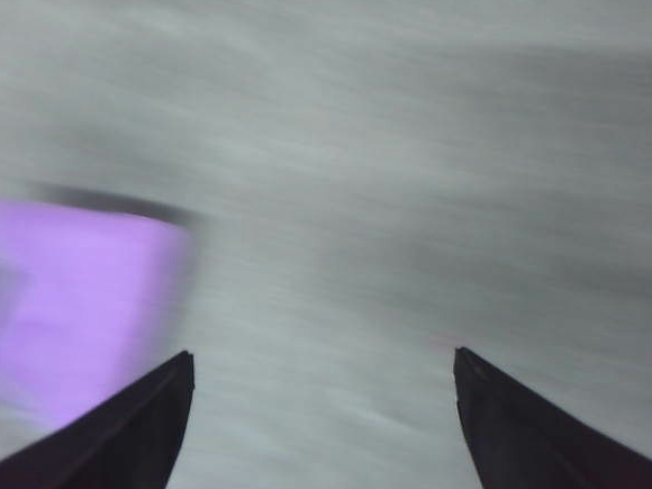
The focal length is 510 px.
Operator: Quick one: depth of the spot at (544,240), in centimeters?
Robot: 22.3 cm.
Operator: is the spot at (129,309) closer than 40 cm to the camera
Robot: Yep.
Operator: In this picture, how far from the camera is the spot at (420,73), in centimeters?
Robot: 25.7 cm.
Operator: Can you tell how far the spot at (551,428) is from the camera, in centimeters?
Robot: 8.7 cm.
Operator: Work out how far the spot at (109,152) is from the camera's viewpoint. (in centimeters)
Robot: 30.9 cm.
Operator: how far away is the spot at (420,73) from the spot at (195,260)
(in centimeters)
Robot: 15.3 cm.
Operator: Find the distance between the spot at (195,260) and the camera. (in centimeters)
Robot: 27.4 cm.
